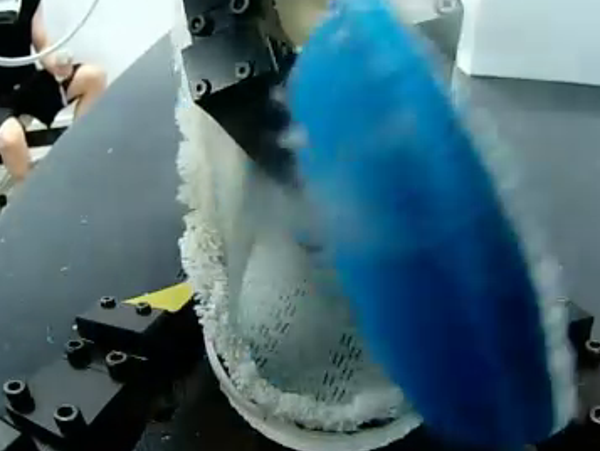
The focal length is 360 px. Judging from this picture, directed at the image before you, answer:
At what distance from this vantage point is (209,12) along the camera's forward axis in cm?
7.4

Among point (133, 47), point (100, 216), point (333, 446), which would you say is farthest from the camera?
point (133, 47)

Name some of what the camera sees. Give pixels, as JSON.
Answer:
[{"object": "insole", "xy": [421, 231]}]

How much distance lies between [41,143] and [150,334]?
7.561 feet

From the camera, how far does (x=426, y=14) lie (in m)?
0.057

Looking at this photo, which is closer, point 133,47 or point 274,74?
point 274,74

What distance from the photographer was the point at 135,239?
155 mm

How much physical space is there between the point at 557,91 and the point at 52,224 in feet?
1.438

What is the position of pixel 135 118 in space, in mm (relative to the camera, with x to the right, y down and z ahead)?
(-129, -76, 243)

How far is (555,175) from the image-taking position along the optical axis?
0.179 meters

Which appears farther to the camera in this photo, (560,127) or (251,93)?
(560,127)

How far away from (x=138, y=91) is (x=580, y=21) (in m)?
0.466

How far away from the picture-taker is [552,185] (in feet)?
0.566

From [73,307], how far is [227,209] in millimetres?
94

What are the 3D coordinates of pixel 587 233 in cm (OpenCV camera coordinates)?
(14.9, 1.2, 14.3)

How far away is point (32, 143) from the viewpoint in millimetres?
1718

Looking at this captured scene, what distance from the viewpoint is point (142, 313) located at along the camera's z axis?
7.9 cm

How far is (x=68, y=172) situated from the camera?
0.641 ft
